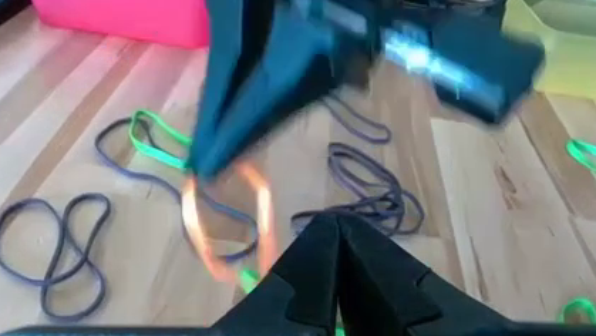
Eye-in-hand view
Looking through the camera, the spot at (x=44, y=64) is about three hundred eighty-eight millimetres away.
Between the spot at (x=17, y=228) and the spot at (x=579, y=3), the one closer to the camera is the spot at (x=17, y=228).
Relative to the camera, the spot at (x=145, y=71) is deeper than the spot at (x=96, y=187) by one hundred ten millimetres.
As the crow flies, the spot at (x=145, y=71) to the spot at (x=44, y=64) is eighty-three millimetres.
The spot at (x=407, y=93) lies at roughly four hundred thirty-five millimetres from the camera.
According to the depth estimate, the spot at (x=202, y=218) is two hundred eighty-four millimetres from the camera.
